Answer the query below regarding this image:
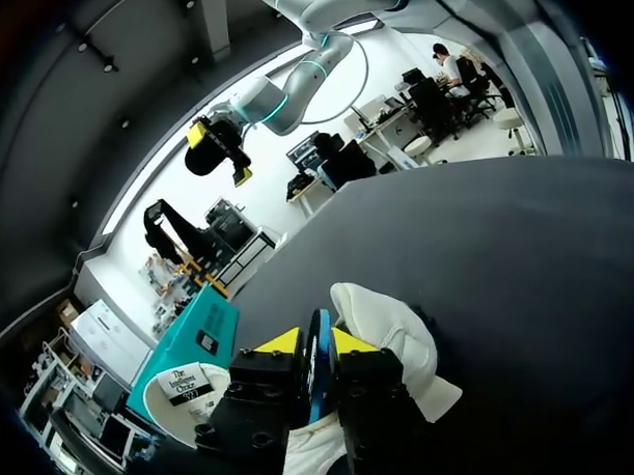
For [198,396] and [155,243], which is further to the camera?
[155,243]

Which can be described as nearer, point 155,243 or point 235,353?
point 235,353

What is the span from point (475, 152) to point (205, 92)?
3.45 m

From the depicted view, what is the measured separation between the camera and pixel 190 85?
2.17m

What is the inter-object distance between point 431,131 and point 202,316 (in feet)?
12.03

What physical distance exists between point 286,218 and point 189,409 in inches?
119.01

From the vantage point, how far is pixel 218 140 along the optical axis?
1.077ft

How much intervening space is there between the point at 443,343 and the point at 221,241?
2.71 meters

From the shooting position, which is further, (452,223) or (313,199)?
(313,199)

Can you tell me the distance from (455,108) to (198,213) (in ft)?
13.64

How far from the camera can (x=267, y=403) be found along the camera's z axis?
0.06 metres

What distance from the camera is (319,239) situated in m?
0.64

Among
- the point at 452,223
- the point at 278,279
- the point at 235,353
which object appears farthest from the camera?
the point at 278,279

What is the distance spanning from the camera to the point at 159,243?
1940 millimetres

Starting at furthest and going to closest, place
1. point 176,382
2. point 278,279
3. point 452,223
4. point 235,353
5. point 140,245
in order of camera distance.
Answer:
point 140,245 > point 278,279 > point 235,353 > point 452,223 > point 176,382

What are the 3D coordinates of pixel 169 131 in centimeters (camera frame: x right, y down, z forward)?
(-198.4, -146.3, 221.7)

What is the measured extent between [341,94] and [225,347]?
3.75 meters

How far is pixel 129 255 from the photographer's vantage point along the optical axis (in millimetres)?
2595

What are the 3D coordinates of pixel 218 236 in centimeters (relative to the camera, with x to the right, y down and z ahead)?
(-121.3, -1.4, 251.4)

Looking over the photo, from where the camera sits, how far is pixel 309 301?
391 mm

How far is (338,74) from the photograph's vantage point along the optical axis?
2995 millimetres

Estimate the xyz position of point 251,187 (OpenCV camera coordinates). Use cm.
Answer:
(-91.1, -70.8, 292.2)

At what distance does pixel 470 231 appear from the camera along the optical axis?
0.23 m
